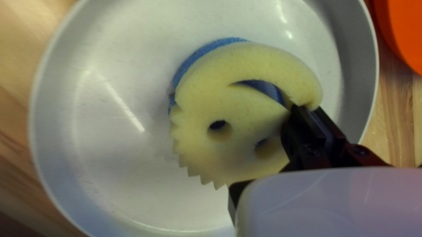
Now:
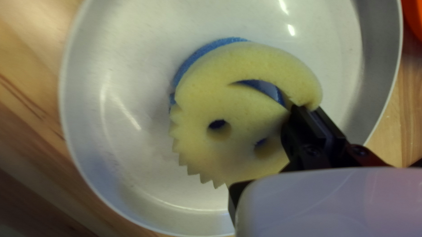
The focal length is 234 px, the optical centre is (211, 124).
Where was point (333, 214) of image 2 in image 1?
on the gripper
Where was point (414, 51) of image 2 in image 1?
[396, 69]
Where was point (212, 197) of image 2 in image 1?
[196, 218]
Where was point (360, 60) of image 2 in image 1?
[340, 81]
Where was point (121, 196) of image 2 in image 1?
[101, 223]
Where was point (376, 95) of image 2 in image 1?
[357, 116]
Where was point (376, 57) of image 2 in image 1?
[355, 79]
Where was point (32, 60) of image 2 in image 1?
[6, 99]
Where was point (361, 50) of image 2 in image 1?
[340, 72]
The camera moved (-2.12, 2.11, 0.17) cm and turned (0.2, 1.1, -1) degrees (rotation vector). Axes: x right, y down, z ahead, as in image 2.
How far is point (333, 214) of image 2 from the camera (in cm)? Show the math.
Same point in image 1: it moves with the camera, so can't triangulate
Depth ≈ 6.5 cm
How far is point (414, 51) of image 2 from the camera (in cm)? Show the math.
Same point in image 1: (396, 69)
Lens distortion: small
Corrected for the turn = (396, 69) rotated by (-0.2, -1.1, 1) degrees = (390, 74)
Disparity in x = 390 - 414 = -24 px
Pixels from centre = 390 - 211 = 179 px
Depth = (focal length · move right - pixels from centre · move ahead) / disparity = (234 · (-2.12) - 179 · 0.17) / (-24) = (-496.08 - 30.43) / (-24) = -526.51 / (-24) = 21.9 cm
